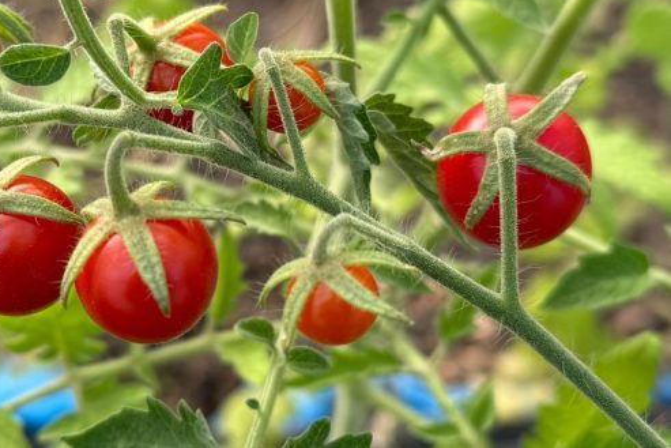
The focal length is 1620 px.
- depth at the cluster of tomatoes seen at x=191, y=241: 10.2 in.
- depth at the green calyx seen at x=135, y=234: 10.0 in.
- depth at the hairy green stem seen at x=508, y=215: 9.9 in.
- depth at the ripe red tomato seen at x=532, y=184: 10.6 in.
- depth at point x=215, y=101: 9.8 in.
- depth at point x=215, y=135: 10.2 in.
